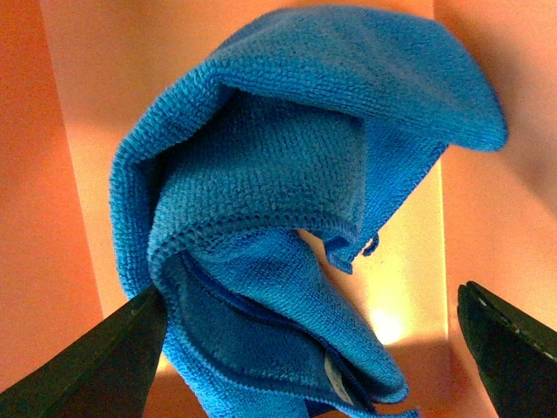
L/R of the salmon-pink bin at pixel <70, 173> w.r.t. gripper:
left
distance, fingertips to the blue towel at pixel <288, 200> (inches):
1.2
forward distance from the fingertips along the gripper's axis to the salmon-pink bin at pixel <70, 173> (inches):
4.7
